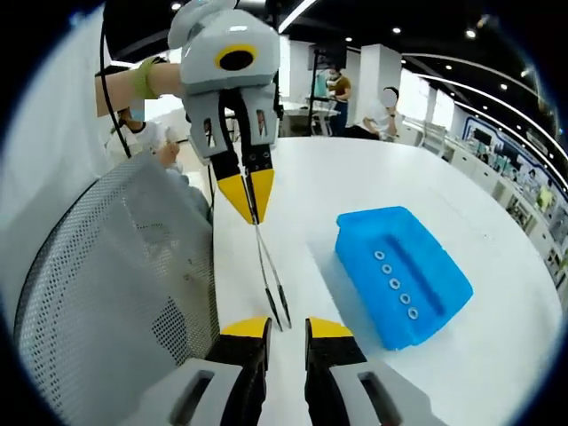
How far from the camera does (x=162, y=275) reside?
7.10 inches

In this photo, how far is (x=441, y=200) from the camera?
37.4cm

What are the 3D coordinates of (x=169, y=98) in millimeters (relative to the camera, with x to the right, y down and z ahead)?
(-2501, -2715, 2707)

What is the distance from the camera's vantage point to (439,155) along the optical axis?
178.8 cm

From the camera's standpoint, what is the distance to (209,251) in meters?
0.25

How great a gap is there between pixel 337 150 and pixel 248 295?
54.7cm

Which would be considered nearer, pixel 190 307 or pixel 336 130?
pixel 190 307

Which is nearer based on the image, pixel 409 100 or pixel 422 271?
pixel 422 271

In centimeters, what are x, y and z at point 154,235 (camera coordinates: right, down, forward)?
(-15.9, 1.1, 18.6)

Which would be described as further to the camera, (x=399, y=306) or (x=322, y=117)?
(x=322, y=117)

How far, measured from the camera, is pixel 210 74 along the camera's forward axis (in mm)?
96

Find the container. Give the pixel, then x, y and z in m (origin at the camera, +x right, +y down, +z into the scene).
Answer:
[426, 294], at (0.178, 0.086, 0.179)

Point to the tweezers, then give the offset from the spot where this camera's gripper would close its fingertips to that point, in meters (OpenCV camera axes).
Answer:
(267,257), offset (-0.028, -0.022, 0.108)

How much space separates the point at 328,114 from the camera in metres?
1.81

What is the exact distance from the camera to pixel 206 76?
0.10 meters

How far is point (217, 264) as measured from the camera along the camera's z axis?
22.1 cm

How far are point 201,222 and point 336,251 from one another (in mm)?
197

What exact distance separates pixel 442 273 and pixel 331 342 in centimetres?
19.6

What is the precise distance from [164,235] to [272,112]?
0.19 m
